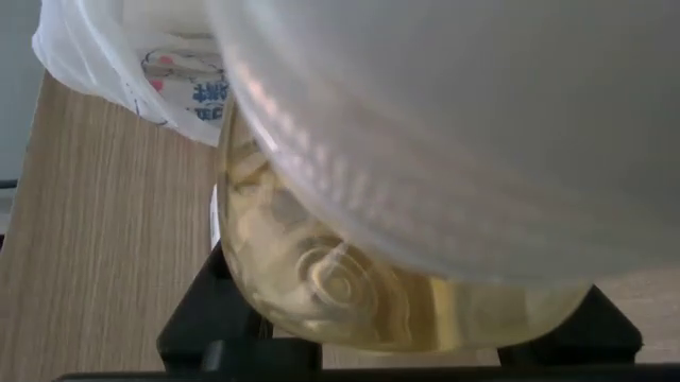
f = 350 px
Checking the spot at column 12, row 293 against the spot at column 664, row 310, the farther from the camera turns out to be the spot at column 664, row 310.
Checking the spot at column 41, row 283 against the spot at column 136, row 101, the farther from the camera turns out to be the spot at column 136, row 101.
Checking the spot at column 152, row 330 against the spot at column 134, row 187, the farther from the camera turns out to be the spot at column 134, row 187.
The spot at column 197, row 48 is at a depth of 36 cm.
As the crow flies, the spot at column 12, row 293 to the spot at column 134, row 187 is 11 cm.
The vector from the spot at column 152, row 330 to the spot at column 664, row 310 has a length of 40 cm.
